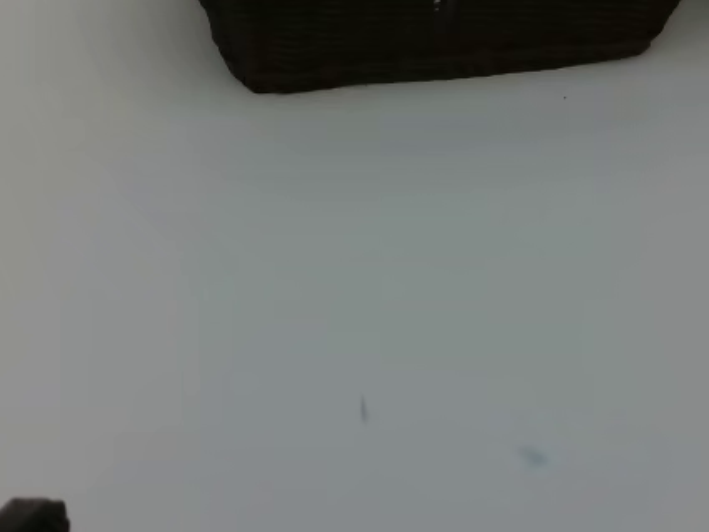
Prompt: Which has the lower depth value, pixel <124, 9> or pixel <19, 467>?
Response: Pixel <19, 467>

Prompt: Estimate, in the real 3D scene, the distance from pixel <569, 404> to pixel <165, 257>.
Response: 192mm

Prompt: Measure how far pixel <251, 344> and pixel <491, 342> are from each other.
Response: 105mm

